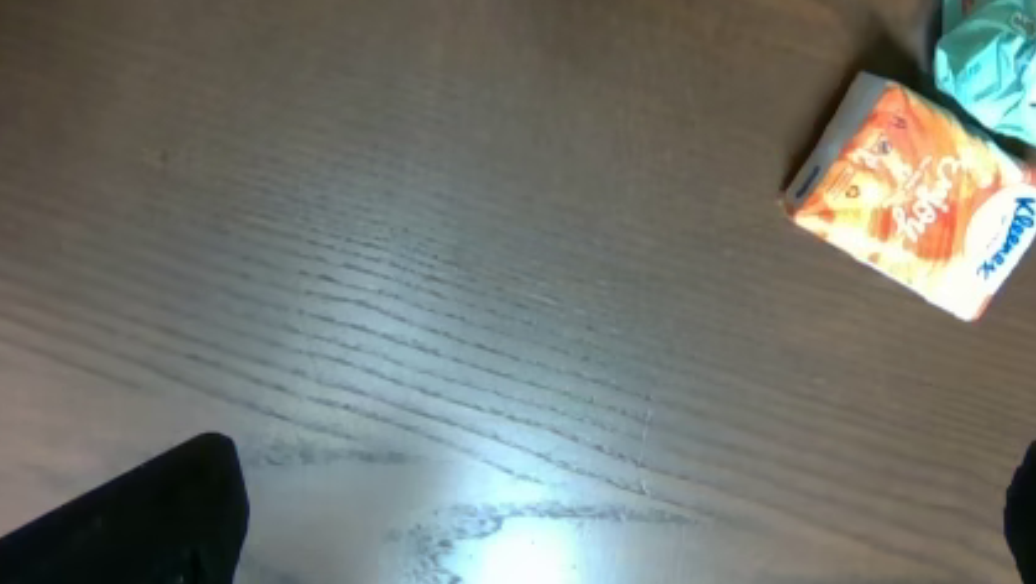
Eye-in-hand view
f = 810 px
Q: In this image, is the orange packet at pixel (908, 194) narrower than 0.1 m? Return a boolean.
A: True
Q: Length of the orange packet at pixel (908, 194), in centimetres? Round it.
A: 7 cm.
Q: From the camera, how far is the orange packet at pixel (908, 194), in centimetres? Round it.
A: 25 cm.
